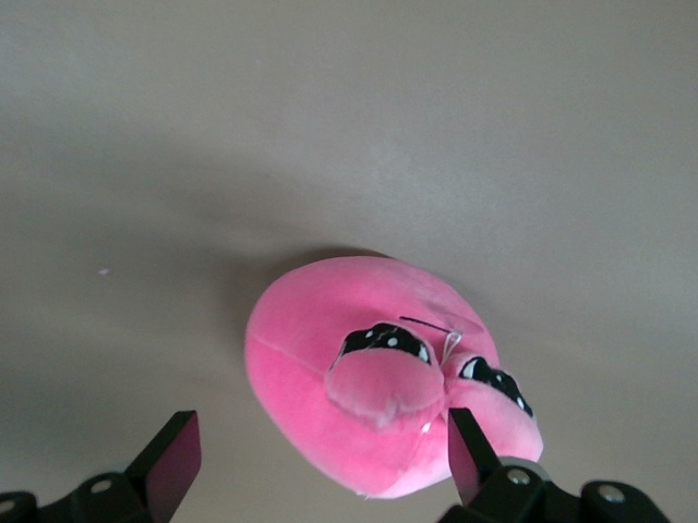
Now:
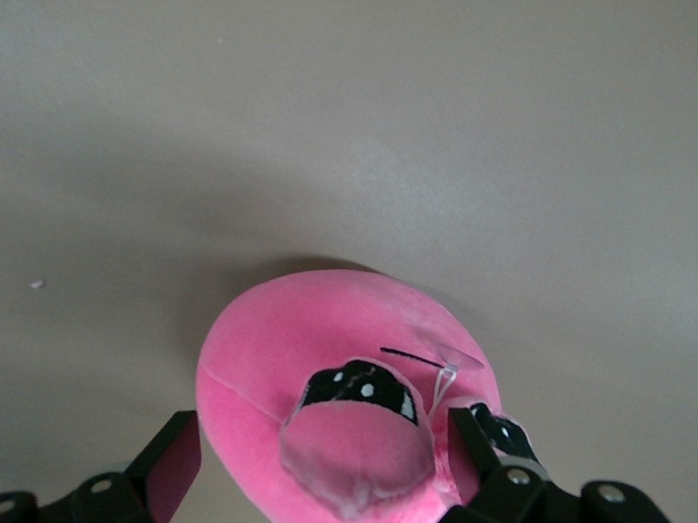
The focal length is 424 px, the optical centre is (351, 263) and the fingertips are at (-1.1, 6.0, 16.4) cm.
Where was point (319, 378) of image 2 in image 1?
[353, 336]
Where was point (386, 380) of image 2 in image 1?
[406, 336]
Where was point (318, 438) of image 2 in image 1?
[357, 374]
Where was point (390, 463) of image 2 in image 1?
[412, 389]
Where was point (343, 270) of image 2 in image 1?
[365, 257]
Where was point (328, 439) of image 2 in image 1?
[365, 374]
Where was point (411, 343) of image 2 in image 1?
[424, 313]
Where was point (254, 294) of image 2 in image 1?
[292, 276]
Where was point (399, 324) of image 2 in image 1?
[414, 298]
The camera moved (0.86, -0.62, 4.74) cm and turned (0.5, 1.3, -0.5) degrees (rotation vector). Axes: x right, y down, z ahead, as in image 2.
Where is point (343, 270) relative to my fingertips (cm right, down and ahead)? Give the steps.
Same point in image 1: (365, 257)
Lens distortion: small
With the camera's turn undone = (365, 257) rotated by (-0.5, -1.3, 0.5) degrees = (355, 261)
Disparity in x = 355 - 343 = 12 px
Pixels from centre = 355 - 351 = 4 px
Depth = (focal length * move right - pixels from centre * move ahead) / disparity = (424 * 0.86 - 4 * 4.74) / 12 = (364.64 - 18.96) / 12 = 345.68 / 12 = 28.8 cm
Right of the camera = (x - centre x) * depth / focal length = (343 - 351) * 28.8 / 424 = -0.5 cm
Down from the camera = (y - centre y) * depth / focal length = (270 - 263) * 28.8 / 424 = 0.5 cm
From the fingertips = (right, down, depth) - fingertips = (-0.5, 0.5, 28.8) - (-1.1, 6.0, 16.4) = (0.6, -5.5, 12.4) cm
If I closed now, would that point be between the fingertips? no
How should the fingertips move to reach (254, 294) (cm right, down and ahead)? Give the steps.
Same point in image 1: (292, 276)
Lens distortion: small
With the camera's turn undone = (292, 276) rotated by (-0.5, -1.3, 0.5) degrees = (282, 279)
Disparity in x = 282 - 254 = 28 px
Pixels from centre = 282 - 351 = -69 px
Depth = (focal length * move right - pixels from centre * move ahead) / disparity = (424 * 0.86 - (-69) * 4.74) / 28 = (364.64 - (-327.06)) / 28 = 691.7 / 28 = 24.7 cm
Right of the camera = (x - centre x) * depth / focal length = (254 - 351) * 24.7 / 424 = -5.7 cm
Down from the camera = (y - centre y) * depth / focal length = (294 - 263) * 24.7 / 424 = 1.8 cm
From the fingertips = (right, down, depth) - fingertips = (-5.7, 1.8, 24.7) - (-1.1, 6.0, 16.4) = (-4.6, -4.2, 8.3) cm
If I closed now, would that point be between the fingertips? no
